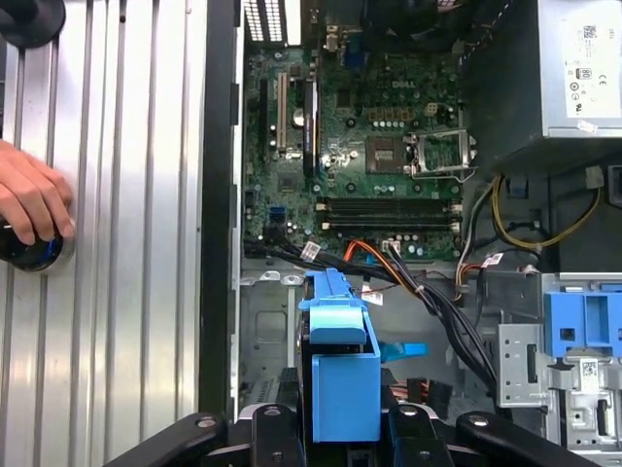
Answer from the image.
distance from the green motherboard at [369, 147] to the ribbed metal table at [126, 195] in inches? Tell me briefly.
=> Close to 11.3 inches.
Find which of the ribbed metal table at [126, 195] and the disk at [341, 366] lies farther from the camera. Answer in a sentence.
=> The ribbed metal table is the more distant one.
distance from camera to the green motherboard at [369, 147] in inches? Answer in a sentence.
=> It's about 17.1 inches away.
How much distance lies between the disk at [341, 366] and the dark round knob at [34, 250], point to point in inches? Answer in a sentence.
=> It's about 16.3 inches.
Estimate how far from the lens pixel [519, 85] is. Report lengths in inches. Tell me briefly.
=> 12.9 inches.
dist pixel [458, 204] to pixel [581, 203] in inches? Tell me briefly.
=> Estimated: 4.6 inches.
How far is the dark round knob at [34, 250] from where the picture was taken in inches? Tell me briefly.
=> About 15.8 inches.
What is the distance between pixel [562, 82] and pixel [470, 315], measured point to point in inches? Tell me briefly.
=> Somewhere around 8.6 inches.
